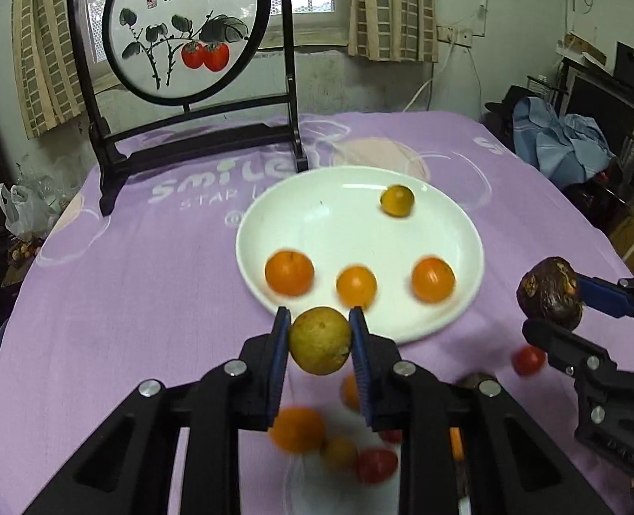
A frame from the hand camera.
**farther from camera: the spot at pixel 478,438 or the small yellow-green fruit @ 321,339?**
The small yellow-green fruit @ 321,339.

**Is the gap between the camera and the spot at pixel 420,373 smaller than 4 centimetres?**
No.

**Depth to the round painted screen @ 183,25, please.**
Around 27.0 centimetres.

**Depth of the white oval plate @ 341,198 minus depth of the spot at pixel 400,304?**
Around 11.0 centimetres.

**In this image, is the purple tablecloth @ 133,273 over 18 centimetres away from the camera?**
Yes.

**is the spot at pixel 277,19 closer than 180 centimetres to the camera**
Yes.

